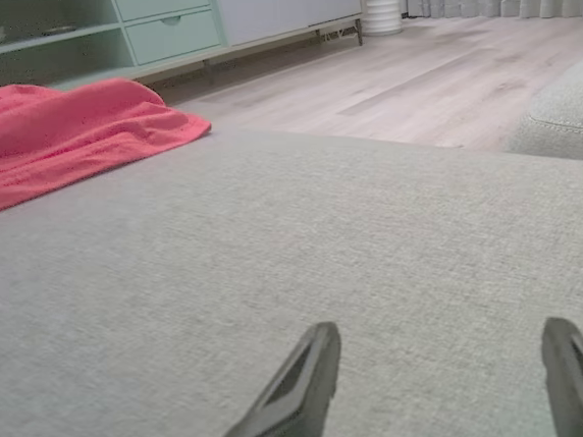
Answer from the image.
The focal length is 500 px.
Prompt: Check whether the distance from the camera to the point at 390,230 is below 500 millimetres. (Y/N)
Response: Y

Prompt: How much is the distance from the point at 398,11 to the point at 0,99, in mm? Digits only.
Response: 3358

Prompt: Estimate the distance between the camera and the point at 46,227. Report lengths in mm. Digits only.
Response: 307

